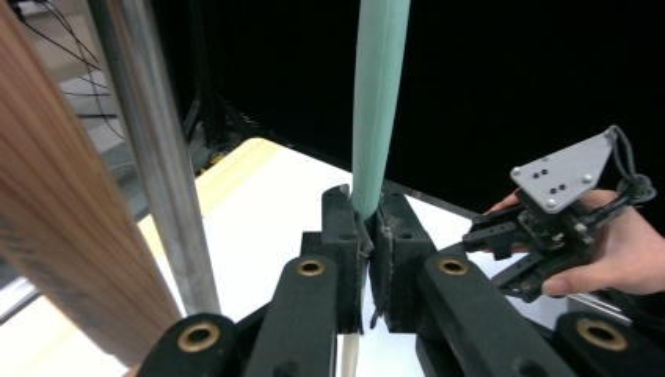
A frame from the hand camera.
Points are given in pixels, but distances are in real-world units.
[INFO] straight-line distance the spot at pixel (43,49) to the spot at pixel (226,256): 1.39 m
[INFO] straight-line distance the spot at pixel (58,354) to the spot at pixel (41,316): 0.07 m
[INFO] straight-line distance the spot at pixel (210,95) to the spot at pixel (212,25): 0.28 m
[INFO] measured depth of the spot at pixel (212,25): 1.29 m
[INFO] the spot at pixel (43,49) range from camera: 1.27 m
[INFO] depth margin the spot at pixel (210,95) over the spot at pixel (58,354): 1.10 m
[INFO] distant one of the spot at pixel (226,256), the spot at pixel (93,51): The spot at pixel (93,51)
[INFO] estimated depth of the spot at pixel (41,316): 0.39 m
